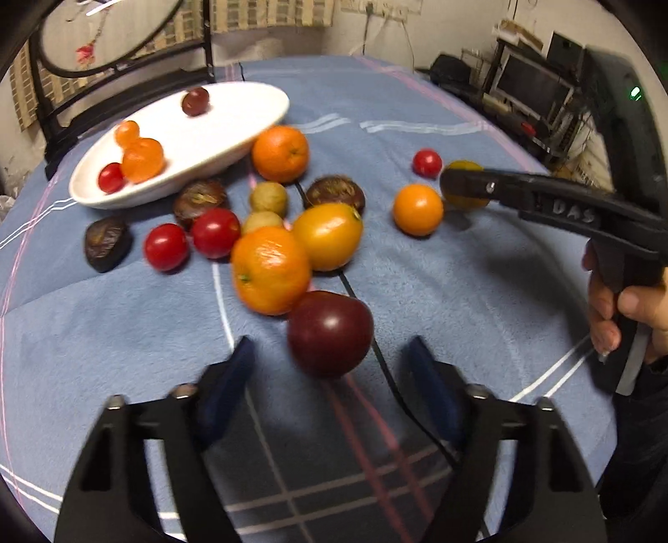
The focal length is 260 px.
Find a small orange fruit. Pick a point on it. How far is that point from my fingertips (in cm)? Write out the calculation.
Where the fingertips would meet: at (330, 341), depth ≈ 13.1 cm
Small orange fruit: at (270, 262), depth ≈ 11.0 cm
Ahead = object depth - fingertip depth = 11.0 - 13.1 = -2.1 cm
Right of the fingertips ≈ -2.6 cm
Down from the fingertips ≈ -4.0 cm
Distance = √(ahead² + right² + down²) = √((-2.1)² + (-2.6)² + (-4.0)²) = 5.2 cm
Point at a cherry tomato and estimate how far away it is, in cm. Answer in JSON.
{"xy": [428, 164], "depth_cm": 20.2}
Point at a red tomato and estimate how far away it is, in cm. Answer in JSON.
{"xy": [214, 232], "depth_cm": 13.2}
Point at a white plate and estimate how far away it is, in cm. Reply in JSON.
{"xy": [200, 145], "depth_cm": 21.4}
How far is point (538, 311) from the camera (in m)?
0.146
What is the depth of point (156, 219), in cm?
16.3
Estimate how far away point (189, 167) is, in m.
0.143
